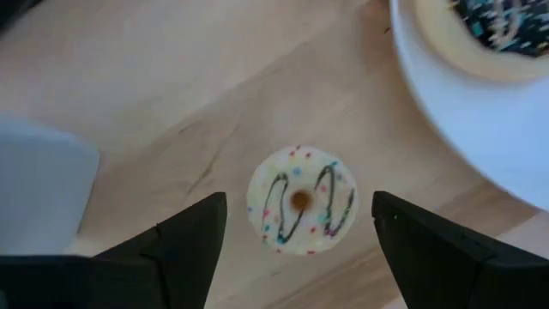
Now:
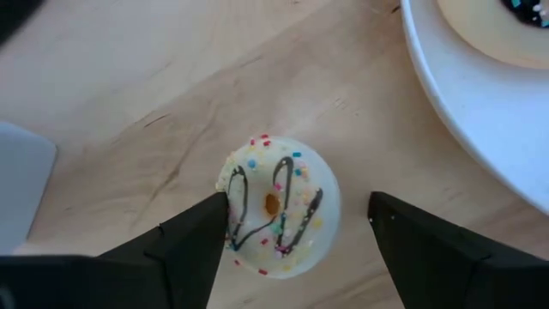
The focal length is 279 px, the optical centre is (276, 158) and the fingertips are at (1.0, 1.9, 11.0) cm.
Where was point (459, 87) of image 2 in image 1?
[440, 96]
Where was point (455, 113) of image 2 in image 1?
[439, 120]
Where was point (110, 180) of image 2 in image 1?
[150, 178]
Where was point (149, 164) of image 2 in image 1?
[184, 164]
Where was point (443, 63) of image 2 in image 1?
[429, 78]
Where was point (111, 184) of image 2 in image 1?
[151, 181]
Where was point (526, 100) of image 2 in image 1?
[489, 104]
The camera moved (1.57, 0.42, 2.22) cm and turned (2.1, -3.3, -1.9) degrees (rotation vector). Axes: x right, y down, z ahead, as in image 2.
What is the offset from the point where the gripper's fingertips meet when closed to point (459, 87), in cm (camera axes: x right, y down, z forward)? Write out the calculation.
In image 1: (440, 96)
Lens distortion: small
Without the rotation = (440, 96) rotated by (-2.1, 3.3, 1.9) degrees = (463, 110)
Shift in y = 110 − 87 = 23 px
Pixels from centre = 110 − 158 = -48 px
Depth = (focal length × move down − pixels from centre × move ahead) ÷ shift = (279 × 0.42 − (-48) × 2.22) ÷ 23 = (117.18 − (-106.56)) ÷ 23 = 223.74 ÷ 23 = 9.7 cm
Right of the camera = (x − centre x) × depth ÷ focal length = (459 − 276) × 9.7 ÷ 279 = 6.4 cm
Down from the camera = (y − centre y) × depth ÷ focal length = (87 − 158) × 9.7 ÷ 279 = -2.5 cm
Offset = (right, down, depth) − fingertips = (6.4, -2.5, 9.7) − (1.0, 1.9, 11.0) = (5.4, -4.4, -1.3) cm
Would the fingertips close on that exact spot? no
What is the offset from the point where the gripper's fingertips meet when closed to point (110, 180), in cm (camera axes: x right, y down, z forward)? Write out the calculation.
In image 1: (150, 178)
Lens distortion: small
Without the rotation = (150, 178) rotated by (-2.1, 3.3, 1.9) degrees = (168, 184)
Shift in x = 168 − 110 = 58 px
Pixels from centre = 168 − 276 = -108 px
Depth = (focal length × move right − pixels from centre × move ahead) ÷ shift = (279 × 1.57 − (-108) × 2.22) ÷ 58 = (438.03 − (-239.76)) ÷ 58 = 677.79 ÷ 58 = 11.7 cm
Right of the camera = (x − centre x) × depth ÷ focal length = (110 − 276) × 11.7 ÷ 279 = -7.0 cm
Down from the camera = (y − centre y) × depth ÷ focal length = (180 − 158) × 11.7 ÷ 279 = 0.9 cm
Offset = (right, down, depth) − fingertips = (-7.0, 0.9, 11.7) − (1.0, 1.9, 11.0) = (-8.0, -1.0, 0.7) cm
Would the fingertips close on that exact spot? no
